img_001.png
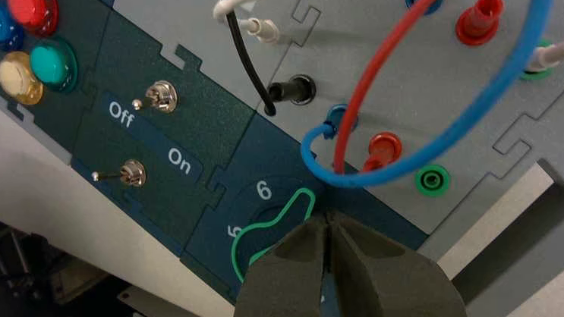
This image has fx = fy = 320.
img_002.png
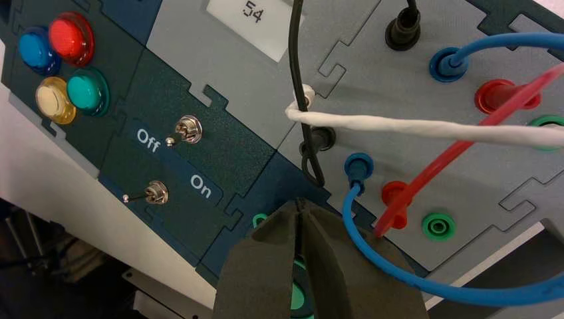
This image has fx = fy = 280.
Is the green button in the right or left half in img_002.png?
Left.
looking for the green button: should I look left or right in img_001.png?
Left.
